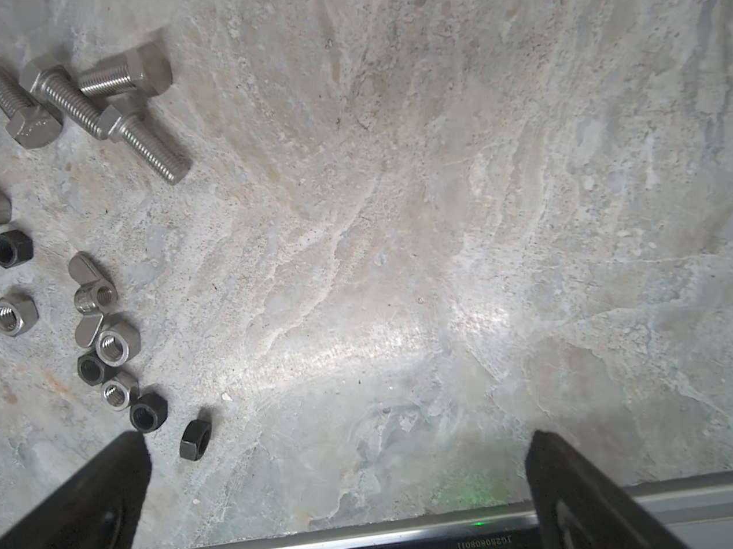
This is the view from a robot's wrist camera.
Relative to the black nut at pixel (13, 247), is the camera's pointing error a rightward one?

yes

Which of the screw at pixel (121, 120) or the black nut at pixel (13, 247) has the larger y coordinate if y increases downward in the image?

the black nut

